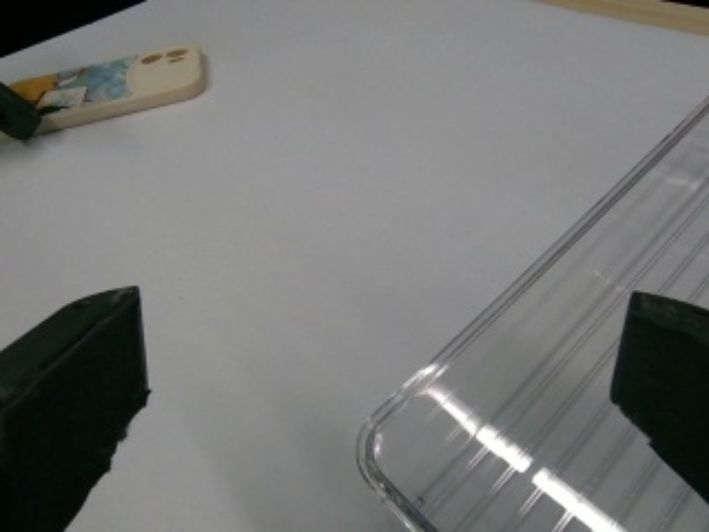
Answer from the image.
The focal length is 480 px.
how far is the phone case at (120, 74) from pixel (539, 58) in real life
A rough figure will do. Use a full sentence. The distance from pixel (539, 58) to the phone case at (120, 74) is 13 in.
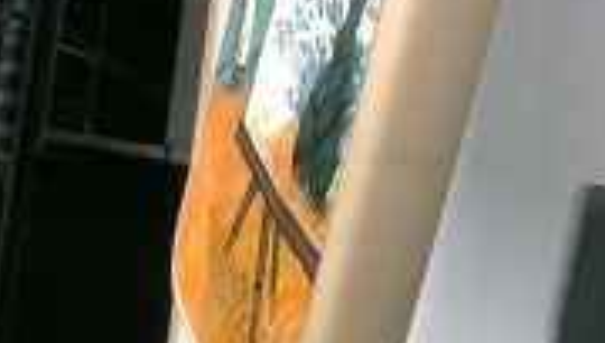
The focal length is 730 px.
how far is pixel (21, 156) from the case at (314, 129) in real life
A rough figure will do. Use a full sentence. The distance from the case at (314, 129) to pixel (21, 156) is 47 in.
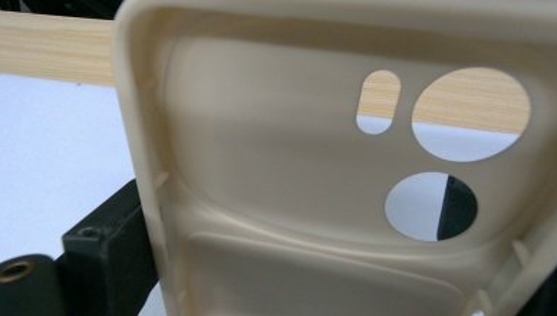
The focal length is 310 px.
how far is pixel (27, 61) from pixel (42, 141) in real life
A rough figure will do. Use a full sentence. The distance from pixel (42, 141) to pixel (27, 61) is 4 in.
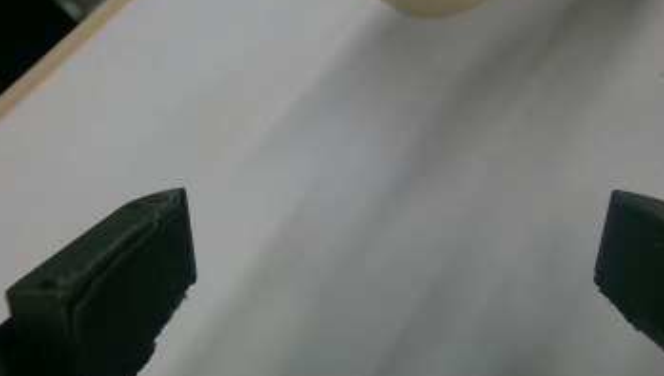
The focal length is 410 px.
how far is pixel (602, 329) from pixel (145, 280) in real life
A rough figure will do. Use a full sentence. The distance from pixel (145, 280) to pixel (602, 329) is 5 in.
